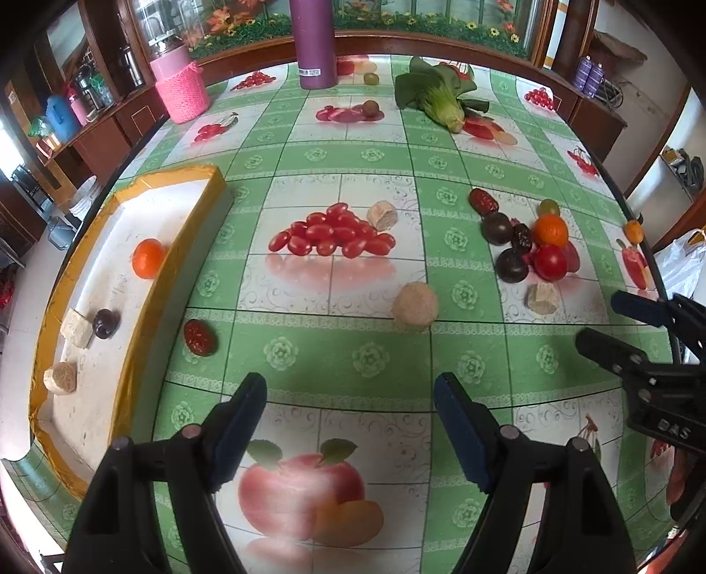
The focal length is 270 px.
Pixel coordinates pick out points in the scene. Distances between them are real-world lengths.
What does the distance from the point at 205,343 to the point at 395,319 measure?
128mm

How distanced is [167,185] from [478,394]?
1.063 feet

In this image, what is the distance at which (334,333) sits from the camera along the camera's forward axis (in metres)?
0.173

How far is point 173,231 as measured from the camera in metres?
0.215

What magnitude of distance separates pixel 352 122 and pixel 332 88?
0.143 metres

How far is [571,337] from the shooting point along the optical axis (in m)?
0.163

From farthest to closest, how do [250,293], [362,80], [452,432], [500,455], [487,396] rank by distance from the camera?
[362,80] > [250,293] > [487,396] > [452,432] > [500,455]

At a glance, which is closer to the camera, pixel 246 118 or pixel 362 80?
pixel 246 118

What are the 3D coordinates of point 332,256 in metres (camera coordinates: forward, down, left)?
(0.196, -0.035, 0.012)

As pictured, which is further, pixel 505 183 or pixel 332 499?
pixel 505 183

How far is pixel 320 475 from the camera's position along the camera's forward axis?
0.136 meters

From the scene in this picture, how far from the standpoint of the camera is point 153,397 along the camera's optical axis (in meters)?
0.144

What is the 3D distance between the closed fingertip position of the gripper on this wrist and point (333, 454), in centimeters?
5.6

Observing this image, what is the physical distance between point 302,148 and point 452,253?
0.191 meters

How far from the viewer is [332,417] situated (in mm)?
152

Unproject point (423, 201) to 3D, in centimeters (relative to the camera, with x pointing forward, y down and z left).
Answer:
(21.6, -8.9, -6.5)

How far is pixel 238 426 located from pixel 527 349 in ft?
0.612

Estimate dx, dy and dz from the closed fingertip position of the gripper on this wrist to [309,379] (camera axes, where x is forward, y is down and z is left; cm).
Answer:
(3.1, 1.2, 2.4)

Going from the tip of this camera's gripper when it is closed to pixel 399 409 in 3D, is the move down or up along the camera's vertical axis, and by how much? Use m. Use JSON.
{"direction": "down", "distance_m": 0.028}

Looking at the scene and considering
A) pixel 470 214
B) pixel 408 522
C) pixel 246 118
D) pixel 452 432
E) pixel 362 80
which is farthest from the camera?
pixel 362 80

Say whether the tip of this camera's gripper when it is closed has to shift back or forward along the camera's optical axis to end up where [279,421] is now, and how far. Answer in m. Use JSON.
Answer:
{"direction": "forward", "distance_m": 0.020}

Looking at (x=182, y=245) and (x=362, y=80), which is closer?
(x=182, y=245)

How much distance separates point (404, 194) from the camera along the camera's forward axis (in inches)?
8.66

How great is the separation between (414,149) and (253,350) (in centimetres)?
24.9

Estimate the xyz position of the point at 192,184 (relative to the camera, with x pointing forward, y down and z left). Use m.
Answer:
(0.207, -0.112, 0.147)

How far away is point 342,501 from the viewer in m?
0.129

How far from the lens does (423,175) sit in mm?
230
